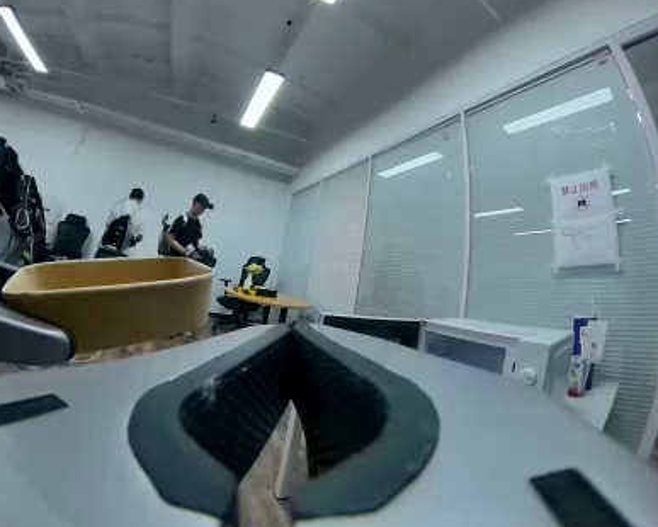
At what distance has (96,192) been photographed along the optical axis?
2748 mm

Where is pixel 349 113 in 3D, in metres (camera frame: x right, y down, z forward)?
(0.308, -1.904, 2.931)

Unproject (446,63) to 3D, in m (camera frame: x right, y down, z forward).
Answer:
(1.057, -1.592, 1.668)

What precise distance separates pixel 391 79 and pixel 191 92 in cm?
317.5

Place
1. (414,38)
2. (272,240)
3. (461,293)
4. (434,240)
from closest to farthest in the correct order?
(461,293) → (434,240) → (414,38) → (272,240)

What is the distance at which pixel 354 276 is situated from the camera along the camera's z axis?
246.7 cm

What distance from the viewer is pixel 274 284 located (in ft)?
13.52

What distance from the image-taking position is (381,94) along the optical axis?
7.860 feet

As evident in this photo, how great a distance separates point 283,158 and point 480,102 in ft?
10.90

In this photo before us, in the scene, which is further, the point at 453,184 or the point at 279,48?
the point at 279,48

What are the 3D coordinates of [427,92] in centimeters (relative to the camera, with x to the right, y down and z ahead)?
(90.3, -140.9, 184.8)

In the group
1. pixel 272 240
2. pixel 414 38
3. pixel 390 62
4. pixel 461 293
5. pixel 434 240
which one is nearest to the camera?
pixel 461 293

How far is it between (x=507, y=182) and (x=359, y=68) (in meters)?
2.36

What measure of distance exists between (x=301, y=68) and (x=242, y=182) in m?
2.02

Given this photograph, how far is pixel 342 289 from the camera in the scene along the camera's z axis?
102.18 inches

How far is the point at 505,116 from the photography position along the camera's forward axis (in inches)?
50.98

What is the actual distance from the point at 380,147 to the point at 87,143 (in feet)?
13.76

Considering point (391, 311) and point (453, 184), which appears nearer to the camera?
point (453, 184)

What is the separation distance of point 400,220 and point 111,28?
431.2 cm

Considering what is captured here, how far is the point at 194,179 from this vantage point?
3.47 m

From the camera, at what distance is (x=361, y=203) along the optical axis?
2.53m

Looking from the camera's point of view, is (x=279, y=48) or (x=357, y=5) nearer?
(x=357, y=5)

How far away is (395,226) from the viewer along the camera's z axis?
6.863 ft
